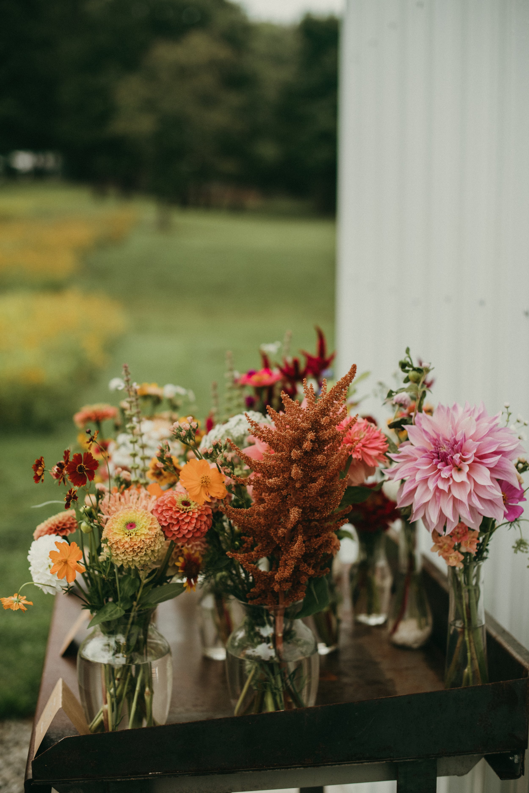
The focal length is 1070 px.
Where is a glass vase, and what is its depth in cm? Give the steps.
Position in the image: (124, 674)
Opposite edges: (120, 728), (131, 615)
Size in the image = √((131 − 120)² + (728 − 615)²) = 114 px
True size ≈ 14.3 cm
Depth = focal length × true size / size in the image = 1070 × 14.3 / 114 = 134.2 cm
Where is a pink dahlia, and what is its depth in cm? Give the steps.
Position in the image: (363, 449)
Opposite edges: (362, 484), (363, 419)
Size in the image = √((363 − 362)² + (484 − 419)²) = 65 px
True size ≈ 8.3 cm
Depth = focal length × true size / size in the image = 1070 × 8.3 / 65 = 136.6 cm
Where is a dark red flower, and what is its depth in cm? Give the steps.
Position in the image: (318, 358)
Opposite edges: (318, 383), (320, 328)
Size in the image = √((320 − 318)² + (383 − 328)²) = 55 px
True size ≈ 8.5 cm
Depth = focal length × true size / size in the image = 1070 × 8.5 / 55 = 165.4 cm
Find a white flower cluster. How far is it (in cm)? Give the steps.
Position in the image: (150, 441)
Opposite edges: (109, 457), (170, 432)
Size in the image = √((170 − 109)² + (457 − 432)²) = 66 px
True size ≈ 9.9 cm
Depth = focal length × true size / size in the image = 1070 × 9.9 / 66 = 160.5 cm
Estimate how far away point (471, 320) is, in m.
1.769
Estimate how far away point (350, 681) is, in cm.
151.0
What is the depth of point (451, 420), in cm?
132.1
